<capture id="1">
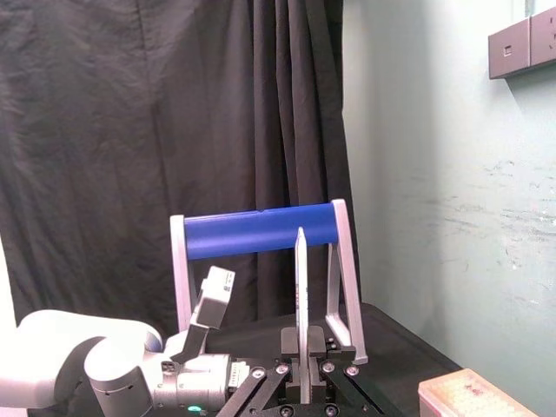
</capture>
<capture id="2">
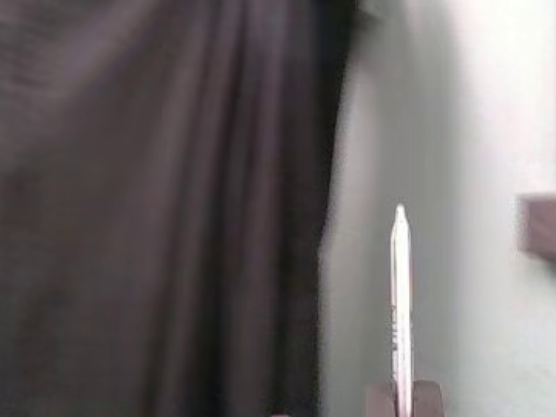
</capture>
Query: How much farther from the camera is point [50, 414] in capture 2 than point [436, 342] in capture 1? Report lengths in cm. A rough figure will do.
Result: 26 cm
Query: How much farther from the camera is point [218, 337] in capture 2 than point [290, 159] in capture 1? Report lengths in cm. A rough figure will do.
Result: 17 cm
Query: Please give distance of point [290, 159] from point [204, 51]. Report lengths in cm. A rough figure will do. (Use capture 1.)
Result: 51 cm
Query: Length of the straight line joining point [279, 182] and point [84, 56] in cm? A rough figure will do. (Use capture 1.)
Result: 84 cm
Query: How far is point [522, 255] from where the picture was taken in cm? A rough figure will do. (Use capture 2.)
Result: 91 cm
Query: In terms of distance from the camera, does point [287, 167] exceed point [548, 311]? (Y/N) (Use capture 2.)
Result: Y
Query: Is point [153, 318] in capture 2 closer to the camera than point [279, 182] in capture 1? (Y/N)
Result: N
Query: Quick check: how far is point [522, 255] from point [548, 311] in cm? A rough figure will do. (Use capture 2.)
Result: 10 cm
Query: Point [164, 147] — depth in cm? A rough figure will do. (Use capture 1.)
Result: 122 cm
